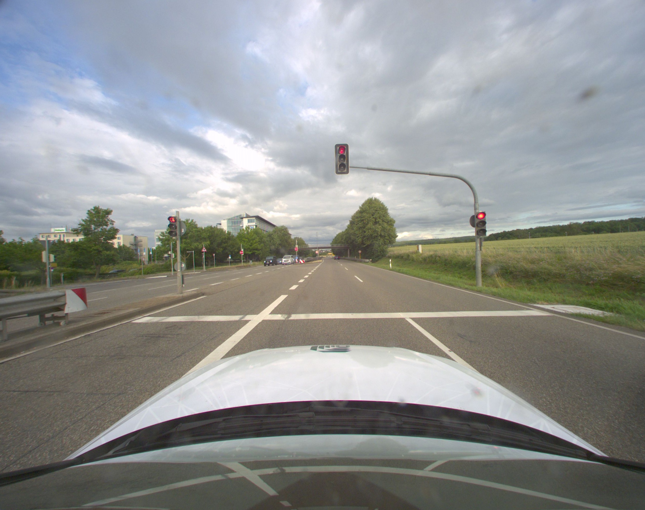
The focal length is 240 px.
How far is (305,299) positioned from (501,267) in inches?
484

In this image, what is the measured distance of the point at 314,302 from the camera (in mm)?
7673

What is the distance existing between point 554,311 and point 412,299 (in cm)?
350

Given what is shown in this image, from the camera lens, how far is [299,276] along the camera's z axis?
17.9 m

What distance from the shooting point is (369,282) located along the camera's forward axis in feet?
44.6

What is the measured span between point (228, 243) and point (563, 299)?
204 feet

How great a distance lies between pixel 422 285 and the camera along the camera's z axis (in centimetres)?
1167

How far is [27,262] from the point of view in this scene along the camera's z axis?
41435 mm

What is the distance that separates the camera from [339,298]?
848cm

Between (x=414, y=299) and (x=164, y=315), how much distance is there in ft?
24.8

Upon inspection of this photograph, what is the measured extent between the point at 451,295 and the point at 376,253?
40.1 meters

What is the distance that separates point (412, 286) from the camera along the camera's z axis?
37.9 ft

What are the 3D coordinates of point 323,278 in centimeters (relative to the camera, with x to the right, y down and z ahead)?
(-27, 164, 1605)

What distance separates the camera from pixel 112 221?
46076mm

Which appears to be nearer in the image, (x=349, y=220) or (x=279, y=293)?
(x=279, y=293)

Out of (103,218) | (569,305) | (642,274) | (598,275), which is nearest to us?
(569,305)

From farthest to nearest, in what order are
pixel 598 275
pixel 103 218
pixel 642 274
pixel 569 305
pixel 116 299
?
pixel 103 218 > pixel 116 299 > pixel 598 275 > pixel 642 274 > pixel 569 305

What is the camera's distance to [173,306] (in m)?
7.73

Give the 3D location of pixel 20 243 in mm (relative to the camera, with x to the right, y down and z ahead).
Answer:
(-55330, -1725, 43524)

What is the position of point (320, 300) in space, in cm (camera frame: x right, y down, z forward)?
(-20, 155, 818)

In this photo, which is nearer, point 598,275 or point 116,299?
point 598,275

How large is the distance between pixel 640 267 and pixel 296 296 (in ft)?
38.8

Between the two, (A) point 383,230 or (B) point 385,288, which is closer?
(B) point 385,288
